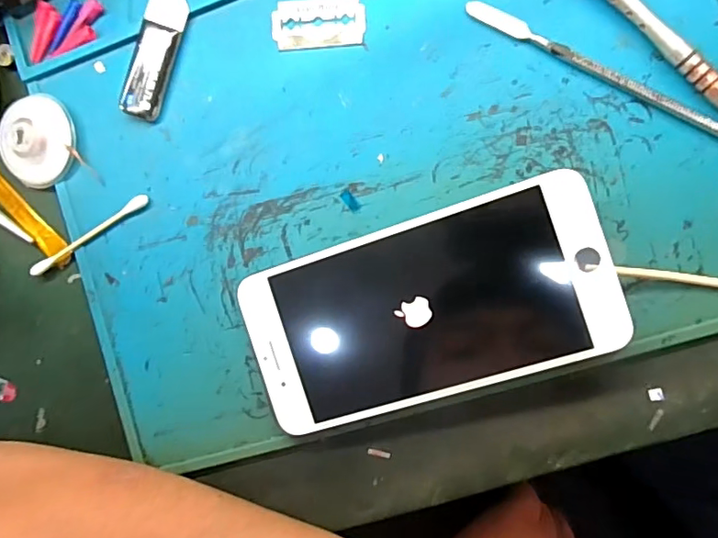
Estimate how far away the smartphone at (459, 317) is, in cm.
23.0
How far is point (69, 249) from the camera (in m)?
0.260
